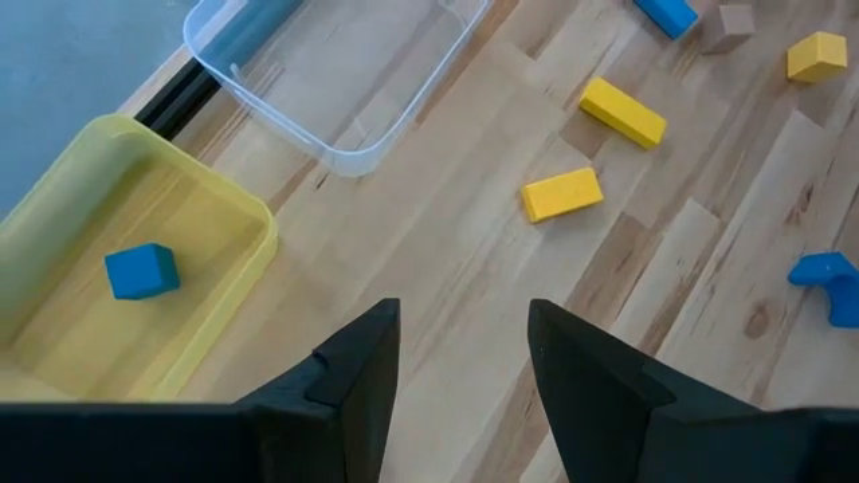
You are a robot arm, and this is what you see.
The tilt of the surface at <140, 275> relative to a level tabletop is 1 degree.
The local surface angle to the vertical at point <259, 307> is 90 degrees.
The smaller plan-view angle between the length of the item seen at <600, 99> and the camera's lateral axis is 31 degrees.
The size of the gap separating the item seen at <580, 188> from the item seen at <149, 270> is 254 mm.
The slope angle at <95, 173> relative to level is 89 degrees.
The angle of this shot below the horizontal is 78 degrees.
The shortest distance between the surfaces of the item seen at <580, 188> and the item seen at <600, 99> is 46 mm.
